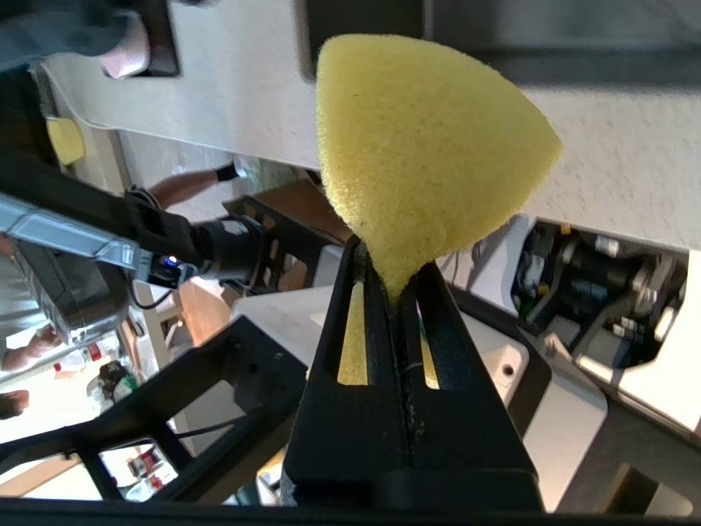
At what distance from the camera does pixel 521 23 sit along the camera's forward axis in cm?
37.1

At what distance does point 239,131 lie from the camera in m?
0.643

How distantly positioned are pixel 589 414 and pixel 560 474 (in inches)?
2.64

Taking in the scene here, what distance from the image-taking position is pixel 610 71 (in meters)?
0.326

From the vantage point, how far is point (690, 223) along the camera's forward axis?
30.8cm

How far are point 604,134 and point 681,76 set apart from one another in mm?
52

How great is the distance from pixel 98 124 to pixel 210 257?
0.628 m

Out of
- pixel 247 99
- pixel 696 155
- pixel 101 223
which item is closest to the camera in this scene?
pixel 696 155

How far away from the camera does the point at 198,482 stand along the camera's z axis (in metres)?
0.263

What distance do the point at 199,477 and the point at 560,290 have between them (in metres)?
0.968

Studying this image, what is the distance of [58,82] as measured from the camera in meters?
1.134

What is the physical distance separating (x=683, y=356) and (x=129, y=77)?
1201 millimetres

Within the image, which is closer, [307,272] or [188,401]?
[188,401]

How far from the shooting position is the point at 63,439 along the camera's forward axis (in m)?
0.284

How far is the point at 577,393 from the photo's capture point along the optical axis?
0.424 metres

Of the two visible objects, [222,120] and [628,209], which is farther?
[222,120]

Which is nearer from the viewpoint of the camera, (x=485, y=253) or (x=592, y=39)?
(x=592, y=39)

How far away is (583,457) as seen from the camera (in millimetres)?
423

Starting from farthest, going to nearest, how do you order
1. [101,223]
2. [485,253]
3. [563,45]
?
1. [485,253]
2. [101,223]
3. [563,45]

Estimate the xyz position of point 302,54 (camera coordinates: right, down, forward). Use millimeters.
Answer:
(-53, -232, 521)

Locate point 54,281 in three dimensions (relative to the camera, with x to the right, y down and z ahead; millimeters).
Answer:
(-753, 47, 1175)

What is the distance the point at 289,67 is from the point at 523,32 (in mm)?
264

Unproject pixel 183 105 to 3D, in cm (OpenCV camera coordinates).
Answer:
(-26.0, -24.6, 72.9)
